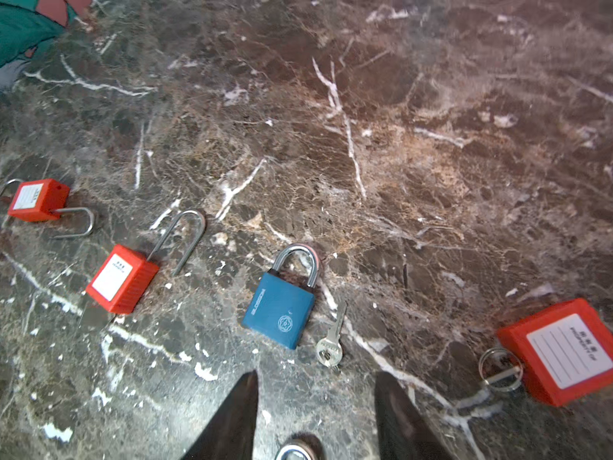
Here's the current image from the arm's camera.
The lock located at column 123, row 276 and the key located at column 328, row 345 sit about 18 centimetres from each other.
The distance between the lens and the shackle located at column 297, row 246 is 20 centimetres.
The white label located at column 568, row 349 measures 3 centimetres across.
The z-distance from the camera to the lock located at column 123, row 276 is 22 centimetres.
